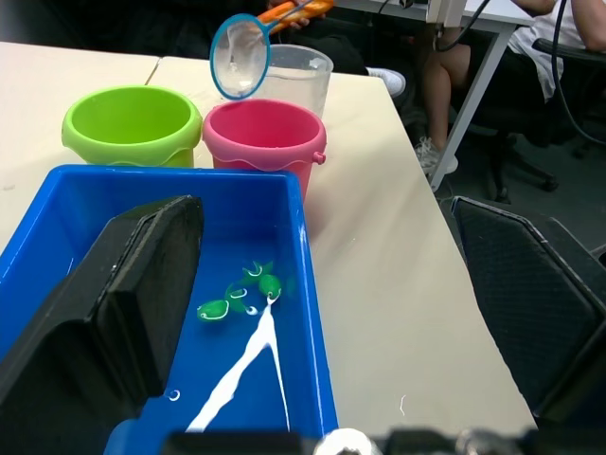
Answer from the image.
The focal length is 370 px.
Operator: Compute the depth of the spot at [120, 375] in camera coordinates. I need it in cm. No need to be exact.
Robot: 6 cm
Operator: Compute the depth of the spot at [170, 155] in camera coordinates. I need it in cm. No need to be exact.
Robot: 31 cm
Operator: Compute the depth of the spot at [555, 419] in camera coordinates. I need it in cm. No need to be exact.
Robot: 7 cm
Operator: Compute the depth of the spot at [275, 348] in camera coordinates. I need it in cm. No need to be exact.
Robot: 25 cm
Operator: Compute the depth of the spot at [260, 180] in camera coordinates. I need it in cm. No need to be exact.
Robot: 30 cm
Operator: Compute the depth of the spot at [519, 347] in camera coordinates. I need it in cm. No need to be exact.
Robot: 7 cm
